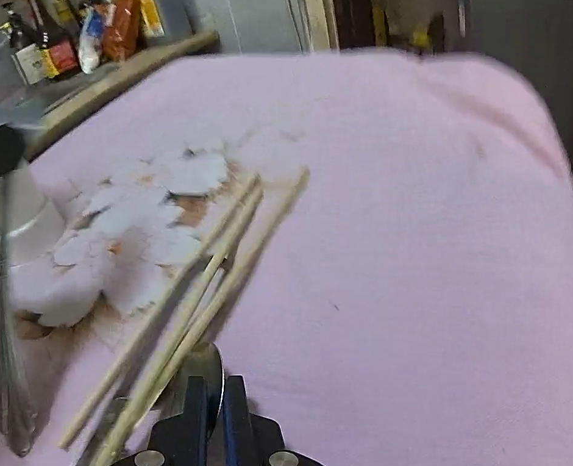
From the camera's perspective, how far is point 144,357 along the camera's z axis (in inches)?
5.64

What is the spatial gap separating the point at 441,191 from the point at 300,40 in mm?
665

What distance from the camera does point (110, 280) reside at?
0.581 ft

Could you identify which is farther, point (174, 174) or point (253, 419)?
point (174, 174)

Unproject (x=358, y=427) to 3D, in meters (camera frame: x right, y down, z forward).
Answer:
(0.027, 0.063, 0.111)

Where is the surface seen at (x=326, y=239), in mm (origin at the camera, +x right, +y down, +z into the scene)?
(20, 3, 185)

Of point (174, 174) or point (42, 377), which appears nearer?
point (42, 377)

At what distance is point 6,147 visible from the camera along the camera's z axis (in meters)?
0.106

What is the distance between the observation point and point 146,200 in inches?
9.06

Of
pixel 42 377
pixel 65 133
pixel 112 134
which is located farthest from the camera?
pixel 65 133

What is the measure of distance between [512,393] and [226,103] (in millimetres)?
319

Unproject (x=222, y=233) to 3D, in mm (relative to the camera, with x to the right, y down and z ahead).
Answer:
(-35, 0, 201)

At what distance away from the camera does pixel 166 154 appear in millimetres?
278

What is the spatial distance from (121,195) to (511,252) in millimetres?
240

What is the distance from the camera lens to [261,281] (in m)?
0.169

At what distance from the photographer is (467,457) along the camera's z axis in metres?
0.096

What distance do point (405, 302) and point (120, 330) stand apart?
12.7cm

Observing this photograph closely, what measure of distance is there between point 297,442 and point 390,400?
3.5 cm

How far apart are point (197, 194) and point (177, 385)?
5.19 inches

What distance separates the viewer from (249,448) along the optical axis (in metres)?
0.079

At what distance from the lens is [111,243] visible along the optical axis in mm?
198

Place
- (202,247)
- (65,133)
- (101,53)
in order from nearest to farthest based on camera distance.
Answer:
(202,247)
(65,133)
(101,53)
